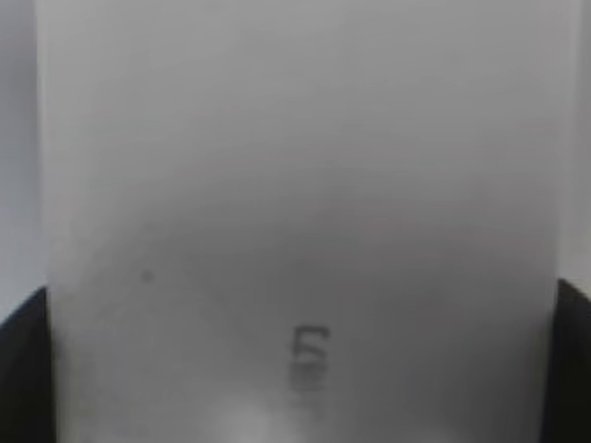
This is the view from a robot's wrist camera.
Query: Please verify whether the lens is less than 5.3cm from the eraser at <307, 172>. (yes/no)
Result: no
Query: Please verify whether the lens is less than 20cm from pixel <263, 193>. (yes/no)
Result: yes
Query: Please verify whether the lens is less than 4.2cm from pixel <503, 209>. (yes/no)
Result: no
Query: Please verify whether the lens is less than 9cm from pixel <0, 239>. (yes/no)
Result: no
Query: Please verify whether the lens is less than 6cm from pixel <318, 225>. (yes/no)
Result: no
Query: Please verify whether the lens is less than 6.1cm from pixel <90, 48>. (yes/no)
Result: no
